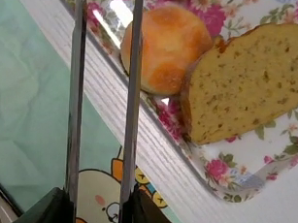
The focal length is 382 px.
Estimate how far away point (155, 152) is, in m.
0.31
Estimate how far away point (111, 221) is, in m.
0.32
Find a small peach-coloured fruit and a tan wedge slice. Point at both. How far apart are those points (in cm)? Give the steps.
Small peach-coloured fruit: pixel (165, 47), depth ≈ 27.1 cm
Tan wedge slice: pixel (251, 80), depth ≈ 26.8 cm
Difference across the image ≈ 6.5 cm
Depth difference = 27.1 - 26.8 = 0.3 cm
Distance = √(difference across the image² + depth difference²) = √(6.5² + 0.3²) = 6.5 cm
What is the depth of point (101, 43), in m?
0.30
